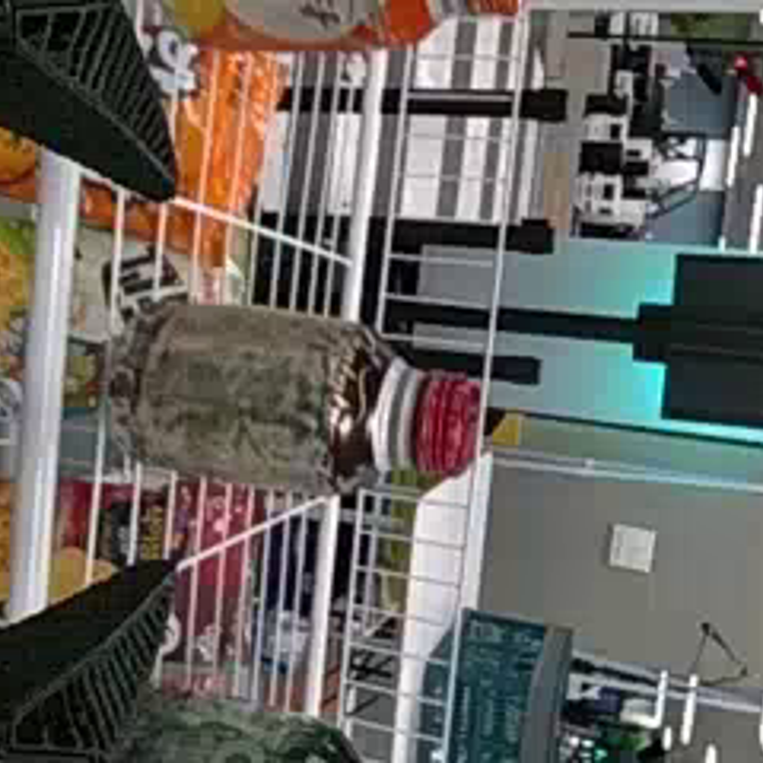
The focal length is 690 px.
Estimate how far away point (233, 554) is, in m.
0.483
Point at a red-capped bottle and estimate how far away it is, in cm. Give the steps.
Pixel: (290, 398)
Edges: (109, 372), (483, 434)
Span in pixels = √((483 − 109)² + (434 − 372)²) = 379 px
Physical span ≈ 13.1 cm
Depth = focal length × physical span / span in pixels = 690 × 13.1 / 379 = 23.8 cm
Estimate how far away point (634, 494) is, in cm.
200.6
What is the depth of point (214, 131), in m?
0.433
